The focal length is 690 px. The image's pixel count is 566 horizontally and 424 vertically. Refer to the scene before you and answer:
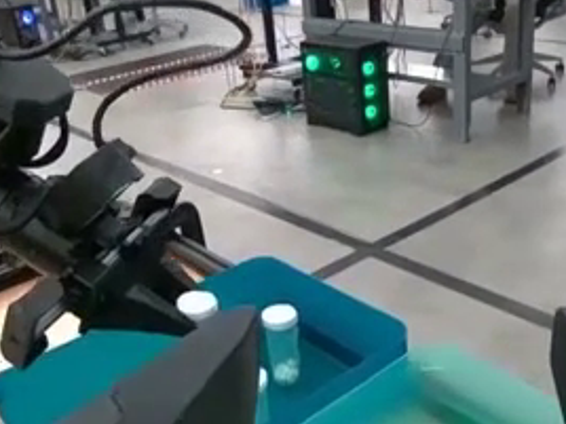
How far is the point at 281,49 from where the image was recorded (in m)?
5.691

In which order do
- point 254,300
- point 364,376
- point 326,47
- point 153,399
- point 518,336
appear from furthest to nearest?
point 326,47, point 518,336, point 254,300, point 364,376, point 153,399

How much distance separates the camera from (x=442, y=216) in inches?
114.91

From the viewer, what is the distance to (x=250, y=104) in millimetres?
4968

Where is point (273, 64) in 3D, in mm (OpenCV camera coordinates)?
(-60, -1159, 5410)

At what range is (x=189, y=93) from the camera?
544.7 cm

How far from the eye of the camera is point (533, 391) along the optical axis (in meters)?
0.414

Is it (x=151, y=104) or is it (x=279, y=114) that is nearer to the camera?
(x=279, y=114)

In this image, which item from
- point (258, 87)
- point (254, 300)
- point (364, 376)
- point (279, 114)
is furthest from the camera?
point (258, 87)

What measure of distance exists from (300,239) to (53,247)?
95.53 inches

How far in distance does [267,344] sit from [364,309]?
8.9cm

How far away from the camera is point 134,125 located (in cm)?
483.7

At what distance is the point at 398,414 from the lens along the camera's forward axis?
0.481 meters

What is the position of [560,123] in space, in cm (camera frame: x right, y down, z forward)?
(162.3, -51.7, 385.4)

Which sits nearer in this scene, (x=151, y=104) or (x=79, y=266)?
(x=79, y=266)

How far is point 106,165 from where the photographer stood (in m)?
0.470

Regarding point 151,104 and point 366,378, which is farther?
point 151,104

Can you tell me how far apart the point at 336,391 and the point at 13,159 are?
0.871ft

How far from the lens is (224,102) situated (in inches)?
199.87

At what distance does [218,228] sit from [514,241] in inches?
50.34

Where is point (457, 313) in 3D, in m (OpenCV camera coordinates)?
(0.580, 0.336, 2.205)

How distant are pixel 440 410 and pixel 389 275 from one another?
6.718ft

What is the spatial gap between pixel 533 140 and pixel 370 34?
119.5 centimetres
